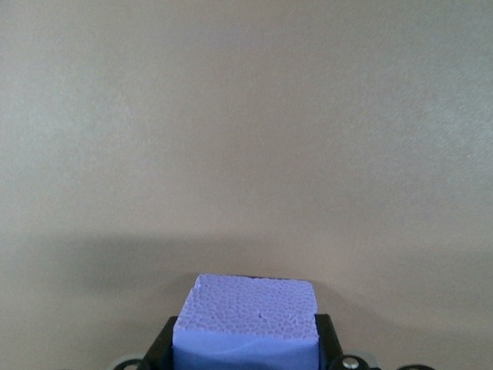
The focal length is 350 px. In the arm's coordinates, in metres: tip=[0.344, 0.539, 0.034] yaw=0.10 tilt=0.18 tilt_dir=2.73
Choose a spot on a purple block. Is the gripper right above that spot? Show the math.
Purple block: pixel (246, 340)
Going straight down, the gripper lands at: (250, 329)
Gap right in the picture ≈ 0.005 m
Gap up in the picture ≈ 0.009 m (as if seen from straight overhead; perspective puts the point's pixel below the landing spot)
Picture right, in the arm's axes = (cos(yaw), sin(yaw)) = (cos(0.10), sin(0.10)) = (0.995, 0.100)
Picture up, in the arm's axes = (-sin(yaw), cos(yaw)) = (-0.100, 0.995)
Move = gap right × picture right + gap up × picture up = 0.005 × (0.995, 0.100) + 0.009 × (-0.100, 0.995) = (0.004, 0.009) m
Target = tip + move = (0.344, 0.539) + (0.004, 0.009) = (0.348, 0.548) m
Length of the move = √(0.004² + 0.009²) = 0.010 m
Lined up (within 0.02 m)? 0.010 < 0.02, so yes
